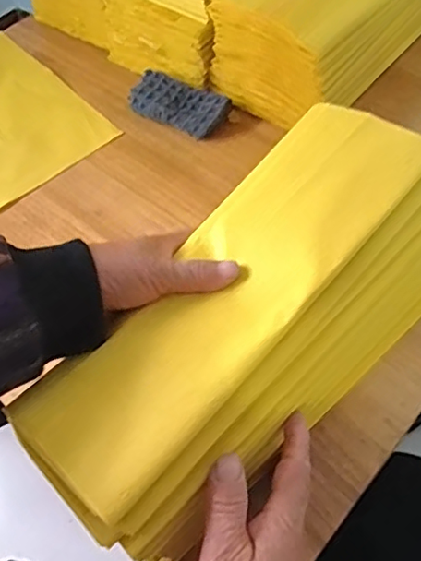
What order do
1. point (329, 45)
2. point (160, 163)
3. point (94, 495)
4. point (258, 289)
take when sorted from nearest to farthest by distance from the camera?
point (94, 495), point (258, 289), point (329, 45), point (160, 163)

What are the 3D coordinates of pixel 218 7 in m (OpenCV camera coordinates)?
(0.008, -0.264, 0.540)

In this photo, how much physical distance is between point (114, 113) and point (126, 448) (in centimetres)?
42.6

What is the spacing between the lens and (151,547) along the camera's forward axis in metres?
0.321

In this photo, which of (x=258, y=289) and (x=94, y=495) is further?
(x=258, y=289)

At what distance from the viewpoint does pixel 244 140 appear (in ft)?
1.961

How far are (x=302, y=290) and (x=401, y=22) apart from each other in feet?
1.271

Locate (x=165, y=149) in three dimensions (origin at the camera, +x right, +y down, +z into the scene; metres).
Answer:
(-0.047, -0.138, 0.595)

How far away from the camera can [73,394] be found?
33.6cm

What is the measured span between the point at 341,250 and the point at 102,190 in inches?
11.79

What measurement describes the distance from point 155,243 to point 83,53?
0.408m

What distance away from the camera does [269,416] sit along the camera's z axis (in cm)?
34.5

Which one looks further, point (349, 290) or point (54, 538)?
point (54, 538)

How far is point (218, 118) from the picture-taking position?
59.1cm

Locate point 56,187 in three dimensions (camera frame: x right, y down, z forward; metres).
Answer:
(-0.154, -0.094, 0.579)

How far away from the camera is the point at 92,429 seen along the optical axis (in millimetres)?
320

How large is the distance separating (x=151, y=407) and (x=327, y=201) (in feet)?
0.577

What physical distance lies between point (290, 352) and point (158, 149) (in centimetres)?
32.9

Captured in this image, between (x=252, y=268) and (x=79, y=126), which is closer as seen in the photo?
(x=252, y=268)

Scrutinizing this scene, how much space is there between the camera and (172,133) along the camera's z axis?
0.600m

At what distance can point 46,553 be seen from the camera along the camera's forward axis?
2.718 feet

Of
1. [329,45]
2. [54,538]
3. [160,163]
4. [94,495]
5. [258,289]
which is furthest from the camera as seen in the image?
[54,538]

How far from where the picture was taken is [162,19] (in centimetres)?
59.4
